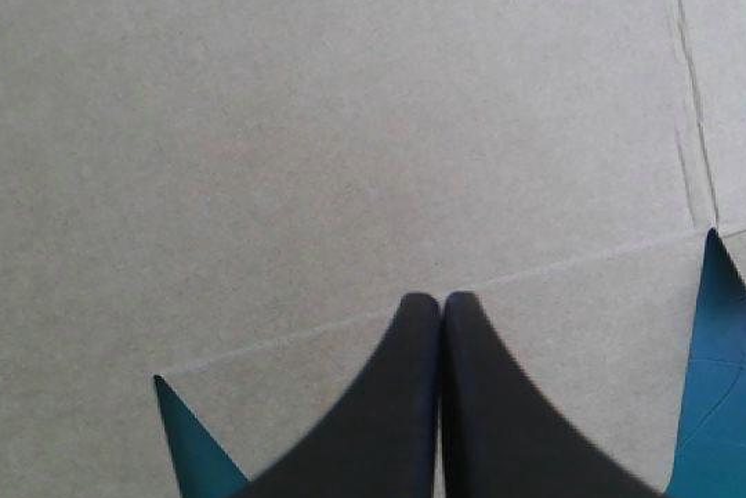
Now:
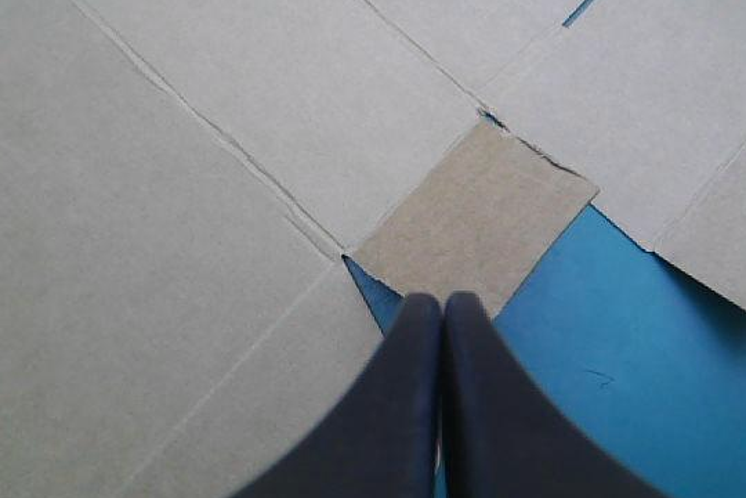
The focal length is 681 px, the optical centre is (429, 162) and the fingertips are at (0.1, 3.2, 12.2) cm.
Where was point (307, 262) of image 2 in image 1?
[665, 209]
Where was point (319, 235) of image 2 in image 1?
[700, 185]
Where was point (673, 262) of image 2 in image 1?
out of view
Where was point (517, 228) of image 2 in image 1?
out of view
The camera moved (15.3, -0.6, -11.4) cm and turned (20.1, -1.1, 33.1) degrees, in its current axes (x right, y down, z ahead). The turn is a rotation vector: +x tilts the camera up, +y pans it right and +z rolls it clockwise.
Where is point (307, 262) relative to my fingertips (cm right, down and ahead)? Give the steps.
Match in image 1: (665, 209)
Lens distortion: small
Corrected for the turn = (665, 209) rotated by (-20.1, 1.1, -33.1) degrees = (748, 297)
Parallax in x = 748 - 307 = 441 px
Pixels from centre = 748 - 429 = 319 px
Depth = (focal length · move right - pixels from centre · move ahead) / parallax = (681 · 15.3 - 319 · (-11.4)) / 441 = (10419.3 - (-3636.6)) / 441 = 14055.9 / 441 = 31.9 cm
Right of the camera = (x - centre x) · depth / focal length = (307 - 429) · 31.9 / 681 = -5.7 cm
Down from the camera = (y - centre y) · depth / focal length = (262 - 162) · 31.9 / 681 = 4.7 cm
Offset = (right, down, depth) - fingertips = (-5.7, 4.7, 31.9) - (0.1, 3.2, 12.2) = (-5.8, 1.5, 19.7) cm
Between the fingers? no
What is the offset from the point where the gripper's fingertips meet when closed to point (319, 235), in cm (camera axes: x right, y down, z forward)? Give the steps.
Match in image 1: (700, 185)
Lens distortion: small
Corrected for the turn = (700, 185) rotated by (-20.1, 1.1, -33.1) degrees = (760, 255)
Parallax in x = 760 - 319 = 441 px
Pixels from centre = 760 - 429 = 331 px
Depth = (focal length · move right - pixels from centre · move ahead) / parallax = (681 · 15.3 - 331 · (-11.4)) / 441 = (10419.3 - (-3773.4)) / 441 = 14192.7 / 441 = 32.2 cm
Right of the camera = (x - centre x) · depth / focal length = (319 - 429) · 32.2 / 681 = -5.2 cm
Down from the camera = (y - centre y) · depth / focal length = (235 - 162) · 32.2 / 681 = 3.5 cm
Offset = (right, down, depth) - fingertips = (-5.2, 3.5, 32.2) - (0.1, 3.2, 12.2) = (-5.3, 0.3, 20.0) cm
Between the fingers? no
